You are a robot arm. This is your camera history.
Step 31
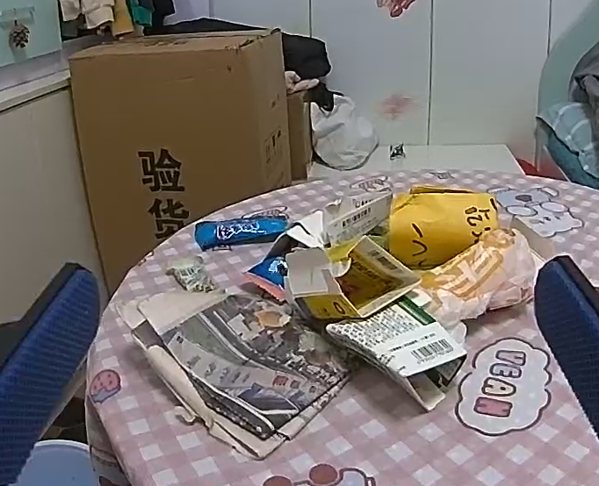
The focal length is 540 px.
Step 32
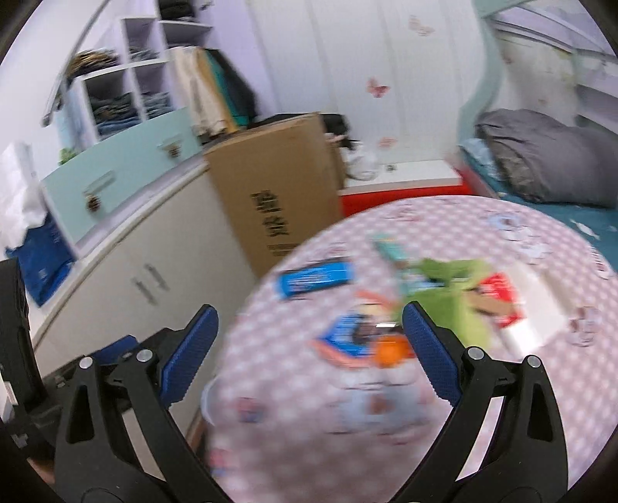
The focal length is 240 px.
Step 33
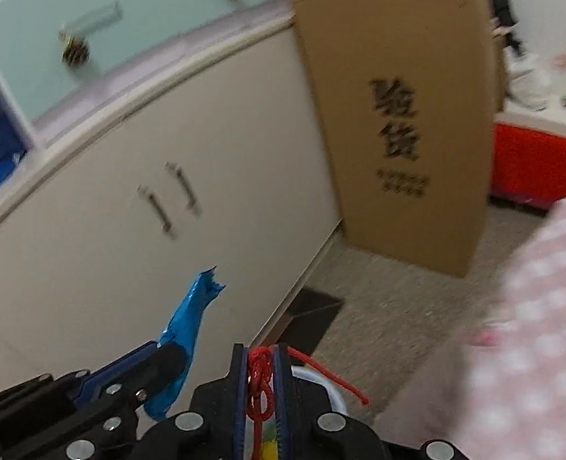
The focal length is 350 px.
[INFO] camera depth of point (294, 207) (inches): 37.7
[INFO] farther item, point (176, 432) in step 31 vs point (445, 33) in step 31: point (445, 33) in step 31
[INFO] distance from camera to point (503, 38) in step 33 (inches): 33.0
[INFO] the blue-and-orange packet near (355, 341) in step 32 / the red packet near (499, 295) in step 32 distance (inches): 6.5
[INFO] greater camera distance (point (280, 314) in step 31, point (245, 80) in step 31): point (245, 80) in step 31
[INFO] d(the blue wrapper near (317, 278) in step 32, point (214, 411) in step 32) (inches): 7.7
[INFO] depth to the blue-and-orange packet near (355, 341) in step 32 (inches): 8.1
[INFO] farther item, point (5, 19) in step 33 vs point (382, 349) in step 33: point (382, 349) in step 33
